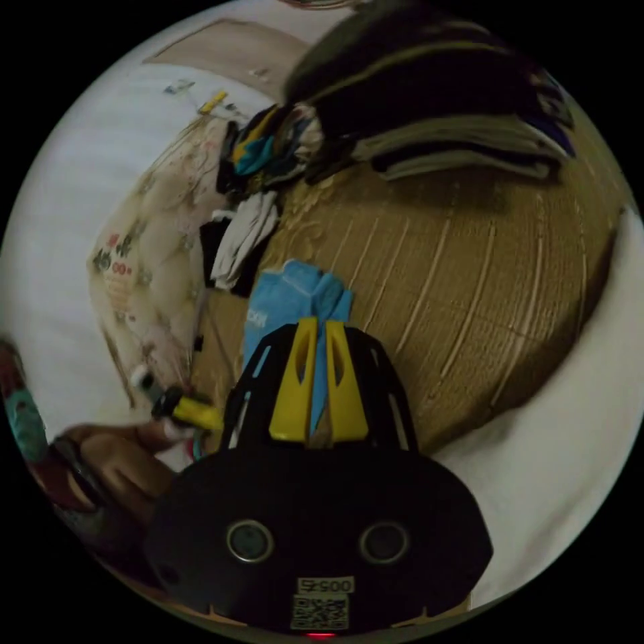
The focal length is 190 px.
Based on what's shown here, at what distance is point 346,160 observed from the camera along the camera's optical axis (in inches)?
14.96

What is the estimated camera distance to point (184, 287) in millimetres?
1189

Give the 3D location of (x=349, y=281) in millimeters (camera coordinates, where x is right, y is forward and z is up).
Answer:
(49, 328, 84)

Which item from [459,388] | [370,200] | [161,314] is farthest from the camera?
[161,314]

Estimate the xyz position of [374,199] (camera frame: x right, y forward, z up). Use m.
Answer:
(0.104, 0.313, 0.253)

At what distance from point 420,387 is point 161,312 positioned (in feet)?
5.454

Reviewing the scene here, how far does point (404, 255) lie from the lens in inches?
9.94

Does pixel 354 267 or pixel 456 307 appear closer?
pixel 456 307

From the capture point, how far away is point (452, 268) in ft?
0.645

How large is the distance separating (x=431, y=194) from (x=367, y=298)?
20.4 cm

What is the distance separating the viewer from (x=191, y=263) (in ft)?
3.752

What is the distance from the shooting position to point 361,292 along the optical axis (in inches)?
11.92

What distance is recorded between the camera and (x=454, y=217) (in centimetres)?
19.7

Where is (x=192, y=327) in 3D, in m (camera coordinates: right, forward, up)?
(-1.058, 1.343, 0.015)

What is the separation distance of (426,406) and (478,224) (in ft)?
0.790

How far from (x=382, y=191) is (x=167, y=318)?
1.616m

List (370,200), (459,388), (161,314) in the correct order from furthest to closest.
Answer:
(161,314) → (370,200) → (459,388)

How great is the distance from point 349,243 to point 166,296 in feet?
4.803

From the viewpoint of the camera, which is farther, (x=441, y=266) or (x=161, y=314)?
(x=161, y=314)

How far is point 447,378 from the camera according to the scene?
18.4cm

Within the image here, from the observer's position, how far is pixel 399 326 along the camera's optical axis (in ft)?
0.798

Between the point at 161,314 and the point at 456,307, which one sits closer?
the point at 456,307

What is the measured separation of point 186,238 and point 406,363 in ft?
4.972
